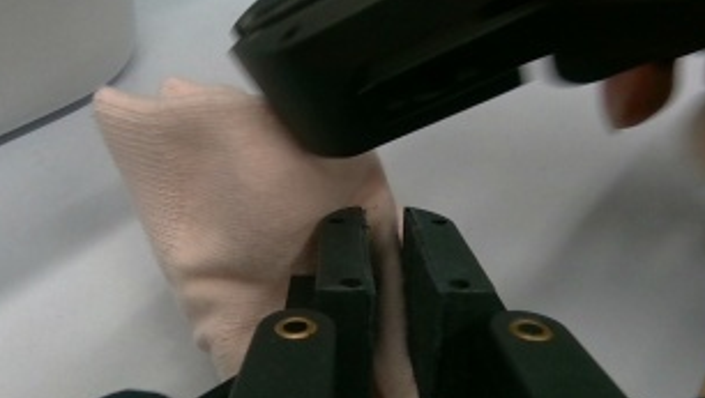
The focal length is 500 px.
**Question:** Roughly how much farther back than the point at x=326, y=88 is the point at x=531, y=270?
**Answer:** 7.4 centimeters more distance.

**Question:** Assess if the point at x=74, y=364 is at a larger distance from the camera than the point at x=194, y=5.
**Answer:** no

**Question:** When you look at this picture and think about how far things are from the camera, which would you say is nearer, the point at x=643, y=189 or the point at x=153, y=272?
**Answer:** The point at x=153, y=272 is in front.

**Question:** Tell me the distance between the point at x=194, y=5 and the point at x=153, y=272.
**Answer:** Close to 10.7 centimeters.

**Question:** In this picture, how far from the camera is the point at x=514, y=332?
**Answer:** Looks like 6.3 centimeters.

